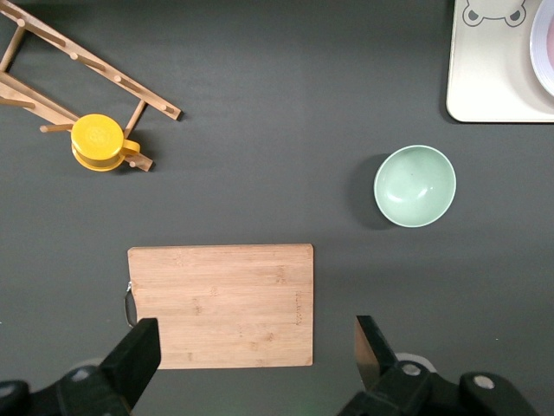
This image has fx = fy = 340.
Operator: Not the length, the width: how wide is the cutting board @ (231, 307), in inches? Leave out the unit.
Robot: 12.8
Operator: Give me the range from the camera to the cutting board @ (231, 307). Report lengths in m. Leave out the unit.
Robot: 0.615
